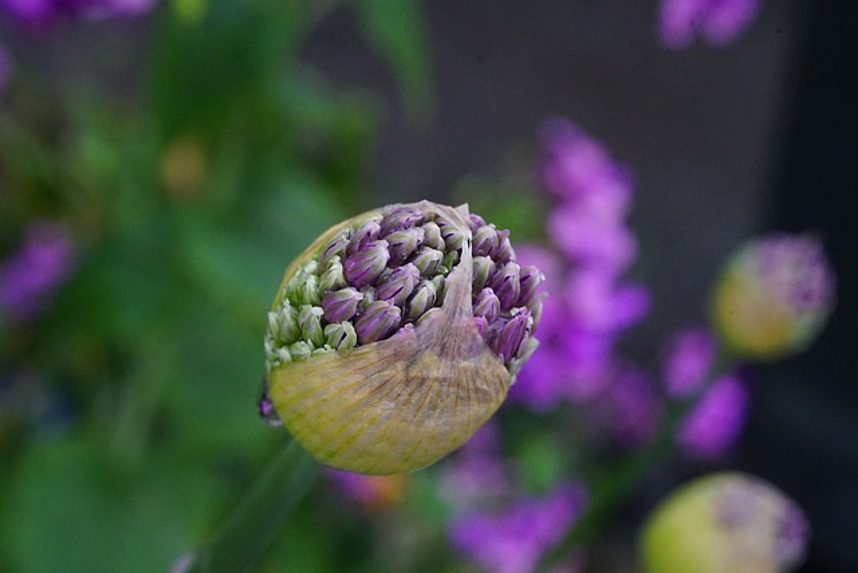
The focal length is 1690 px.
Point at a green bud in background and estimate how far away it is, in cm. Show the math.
Location: (772, 297)
Edges: (729, 349), (818, 240)
Apparent size = √((818 − 729)² + (349 − 240)²) = 141 px
Actual size ≈ 3.0 cm
Depth = focal length × actual size ÷ apparent size = 1690 × 3.0 ÷ 141 = 36.0 cm
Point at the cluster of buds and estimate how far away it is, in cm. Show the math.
Location: (400, 333)
Edges: (268, 419), (510, 247)
Apparent size = √((510 − 268)² + (419 − 247)²) = 297 px
Actual size ≈ 4.0 cm
Depth = focal length × actual size ÷ apparent size = 1690 × 4.0 ÷ 297 = 22.8 cm
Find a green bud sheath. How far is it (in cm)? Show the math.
Location: (397, 376)
Edges: (311, 451), (472, 303)
Apparent size = √((472 − 311)² + (451 − 303)²) = 219 px
Actual size ≈ 3.0 cm
Depth = focal length × actual size ÷ apparent size = 1690 × 3.0 ÷ 219 = 23.2 cm
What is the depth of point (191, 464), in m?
0.48
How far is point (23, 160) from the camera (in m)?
0.53
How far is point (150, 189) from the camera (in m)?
0.47
